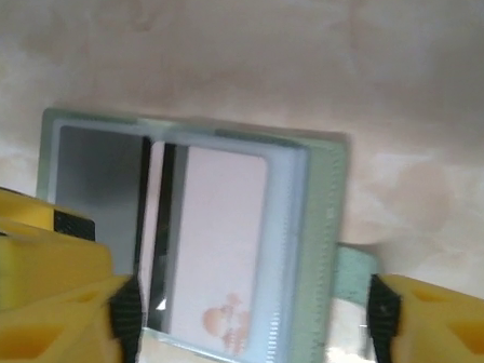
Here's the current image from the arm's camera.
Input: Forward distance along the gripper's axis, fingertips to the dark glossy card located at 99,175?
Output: approx. 11.0 centimeters
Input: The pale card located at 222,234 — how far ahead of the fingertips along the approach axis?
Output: approx. 7.8 centimeters
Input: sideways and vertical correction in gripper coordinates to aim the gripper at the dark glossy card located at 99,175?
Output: left: 7.6 centimeters; down: 3.6 centimeters
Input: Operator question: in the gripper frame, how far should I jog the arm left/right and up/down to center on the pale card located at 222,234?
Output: left: 1.4 centimeters; down: 4.6 centimeters
